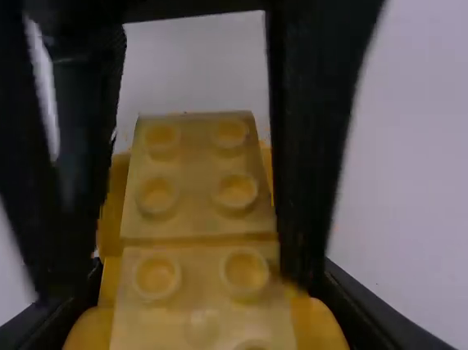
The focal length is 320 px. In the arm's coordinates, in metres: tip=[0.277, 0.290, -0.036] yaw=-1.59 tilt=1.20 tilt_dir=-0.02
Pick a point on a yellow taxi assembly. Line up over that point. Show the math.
Yellow taxi assembly: pixel (198, 204)
Where the gripper would land: (209, 275)
Offset right in the image ≈ -0.002 m
Offset up in the image ≈ 0.000 m
Image right, in the arm's axes = (cos(yaw), sin(yaw)) = (cos(-1.59), sin(-1.59)) = (-0.019, -1.000)
Image up, in the arm's axes = (-sin(yaw), cos(yaw)) = (1.000, -0.019)
Move = offset right * image right + offset up * image up = -0.002 * (-0.019, -1.000) + 0.000 * (1.000, -0.019) = (0.000, 0.002) m
Goal = tip + move = (0.277, 0.290) + (0.000, 0.002) = (0.277, 0.292) m
Distance to move = sqrt(0.000^2 + 0.002^2) = 0.002 m
Lined up before moving (within 0.02 m)? 0.002 < 0.02, so yes
